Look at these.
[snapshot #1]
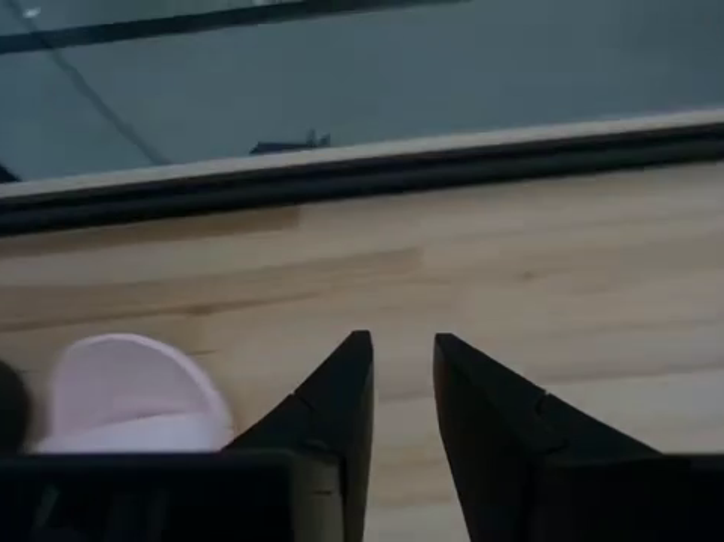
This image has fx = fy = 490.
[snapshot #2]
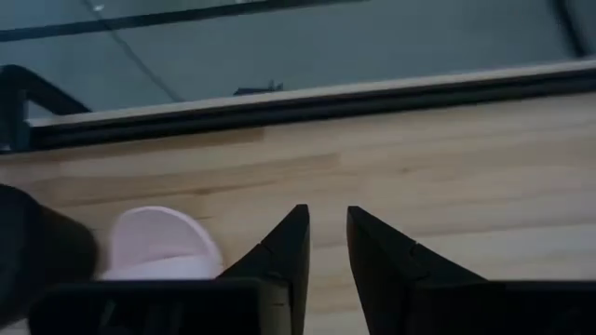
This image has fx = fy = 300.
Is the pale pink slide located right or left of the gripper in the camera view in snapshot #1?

Left.

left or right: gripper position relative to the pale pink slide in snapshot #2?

Right.

